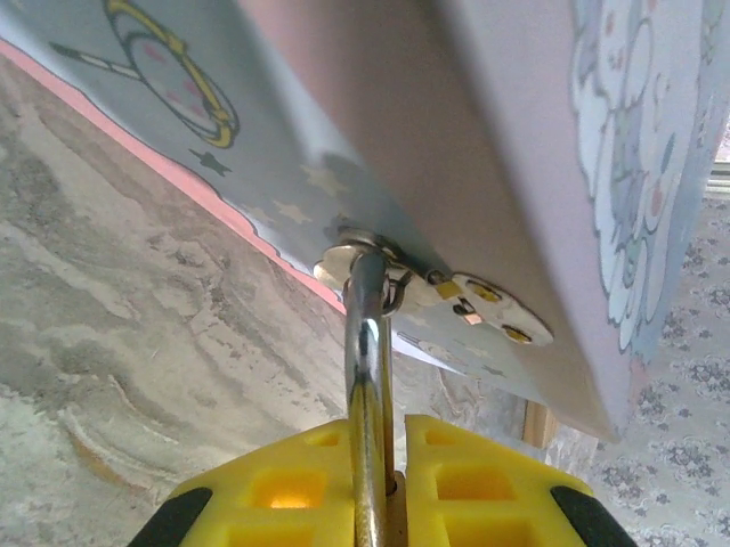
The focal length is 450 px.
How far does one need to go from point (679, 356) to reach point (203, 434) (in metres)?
0.711

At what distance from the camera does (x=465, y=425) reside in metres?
0.224

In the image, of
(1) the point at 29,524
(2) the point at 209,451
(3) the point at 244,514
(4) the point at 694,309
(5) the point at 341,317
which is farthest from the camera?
(4) the point at 694,309

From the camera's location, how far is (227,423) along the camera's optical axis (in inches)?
4.32

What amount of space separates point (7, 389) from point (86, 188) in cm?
3.6

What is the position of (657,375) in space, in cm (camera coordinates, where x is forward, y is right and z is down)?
(63.0, 40.8, 14.4)

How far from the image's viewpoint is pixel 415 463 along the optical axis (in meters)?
0.069

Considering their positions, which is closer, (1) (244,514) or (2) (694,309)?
(1) (244,514)

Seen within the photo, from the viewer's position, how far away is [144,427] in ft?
0.306

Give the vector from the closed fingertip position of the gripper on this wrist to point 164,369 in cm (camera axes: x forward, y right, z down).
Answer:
(0.1, -4.5, -1.5)

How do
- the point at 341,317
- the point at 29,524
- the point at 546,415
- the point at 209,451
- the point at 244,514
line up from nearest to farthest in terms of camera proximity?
the point at 244,514
the point at 29,524
the point at 209,451
the point at 341,317
the point at 546,415

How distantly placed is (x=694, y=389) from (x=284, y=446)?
0.707 metres

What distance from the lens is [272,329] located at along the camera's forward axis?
115mm

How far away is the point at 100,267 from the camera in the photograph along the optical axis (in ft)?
0.264

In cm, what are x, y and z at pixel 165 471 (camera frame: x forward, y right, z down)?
(9.9, -4.6, 4.4)

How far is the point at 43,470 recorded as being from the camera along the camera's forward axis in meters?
0.080

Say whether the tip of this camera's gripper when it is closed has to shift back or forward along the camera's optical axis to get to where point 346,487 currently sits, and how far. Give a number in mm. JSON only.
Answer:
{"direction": "back", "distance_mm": 28}

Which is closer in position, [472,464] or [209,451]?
[472,464]

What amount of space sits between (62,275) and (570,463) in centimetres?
49.7

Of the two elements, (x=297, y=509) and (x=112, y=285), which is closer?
(x=297, y=509)

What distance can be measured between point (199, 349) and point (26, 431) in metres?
0.033

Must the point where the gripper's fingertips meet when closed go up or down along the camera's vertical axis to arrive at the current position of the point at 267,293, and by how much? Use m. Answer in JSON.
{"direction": "up", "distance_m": 0.030}

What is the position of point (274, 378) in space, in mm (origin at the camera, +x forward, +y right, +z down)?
(119, -26, 28)

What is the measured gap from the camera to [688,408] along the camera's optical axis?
0.597 m

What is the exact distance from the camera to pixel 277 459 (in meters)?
0.072

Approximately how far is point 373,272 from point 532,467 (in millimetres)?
38

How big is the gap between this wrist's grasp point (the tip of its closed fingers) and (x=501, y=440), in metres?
0.206
